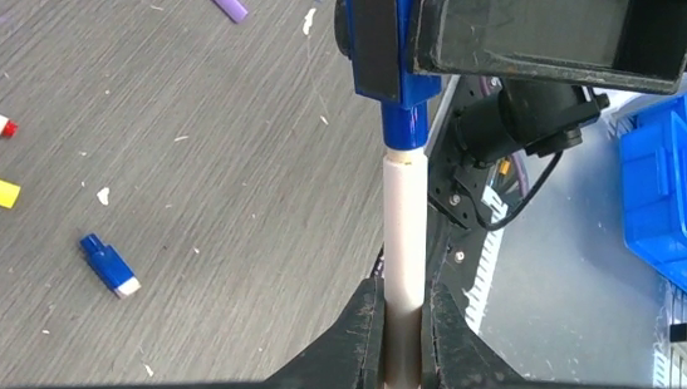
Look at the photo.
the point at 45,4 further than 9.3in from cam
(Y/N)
Y.

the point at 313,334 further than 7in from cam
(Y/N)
Y.

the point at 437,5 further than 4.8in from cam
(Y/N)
N.

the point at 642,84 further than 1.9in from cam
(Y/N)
Y.

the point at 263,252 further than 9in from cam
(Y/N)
Y.

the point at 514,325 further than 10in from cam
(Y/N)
Y.

